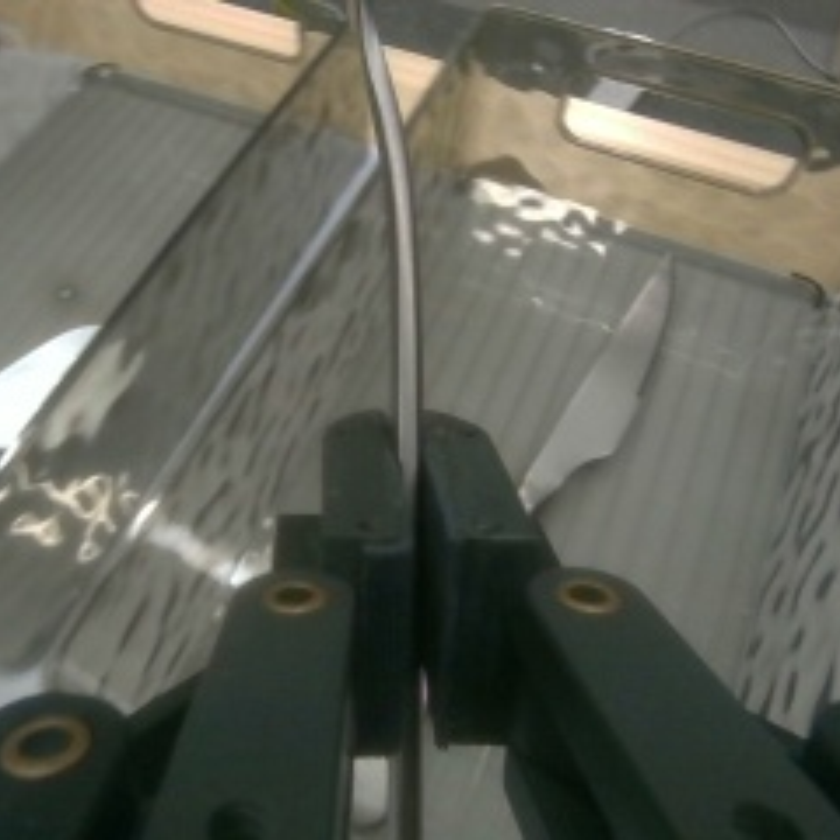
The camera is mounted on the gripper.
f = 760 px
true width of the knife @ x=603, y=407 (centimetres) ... 2
